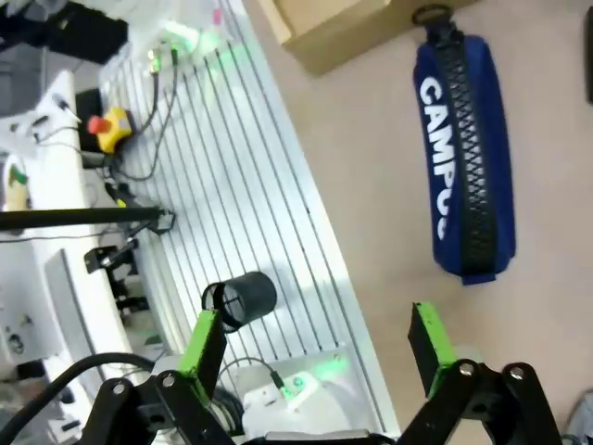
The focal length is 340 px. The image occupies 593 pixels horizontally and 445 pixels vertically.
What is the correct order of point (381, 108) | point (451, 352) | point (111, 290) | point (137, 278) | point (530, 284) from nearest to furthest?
point (451, 352), point (530, 284), point (381, 108), point (111, 290), point (137, 278)

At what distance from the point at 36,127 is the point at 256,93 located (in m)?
0.678

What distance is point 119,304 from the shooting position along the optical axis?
2.109 ft

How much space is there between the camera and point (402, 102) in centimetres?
31.8

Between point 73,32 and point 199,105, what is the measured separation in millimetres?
1617

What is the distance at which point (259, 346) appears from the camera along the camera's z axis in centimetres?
57.6

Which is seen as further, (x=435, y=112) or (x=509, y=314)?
(x=509, y=314)

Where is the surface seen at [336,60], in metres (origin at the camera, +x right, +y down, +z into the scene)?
(0.044, -0.183, 0.332)

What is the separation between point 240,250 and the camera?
1.919 feet

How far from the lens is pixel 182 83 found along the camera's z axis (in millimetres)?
624

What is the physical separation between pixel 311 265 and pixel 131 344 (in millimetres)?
427

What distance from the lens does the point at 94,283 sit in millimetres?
631

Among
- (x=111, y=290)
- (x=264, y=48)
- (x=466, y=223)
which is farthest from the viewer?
(x=111, y=290)

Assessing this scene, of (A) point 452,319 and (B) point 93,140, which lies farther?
(B) point 93,140

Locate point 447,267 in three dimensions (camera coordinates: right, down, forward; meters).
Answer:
(0.125, 0.031, 0.258)

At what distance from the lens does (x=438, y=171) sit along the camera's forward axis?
255 millimetres

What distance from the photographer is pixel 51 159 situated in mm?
686

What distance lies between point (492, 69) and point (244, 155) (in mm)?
426

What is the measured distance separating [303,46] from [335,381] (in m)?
0.471

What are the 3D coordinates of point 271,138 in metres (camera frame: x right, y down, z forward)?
(-0.041, -0.151, 0.544)

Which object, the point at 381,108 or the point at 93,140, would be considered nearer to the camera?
the point at 381,108

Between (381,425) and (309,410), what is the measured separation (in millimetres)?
142

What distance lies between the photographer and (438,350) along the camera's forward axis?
0.101 m
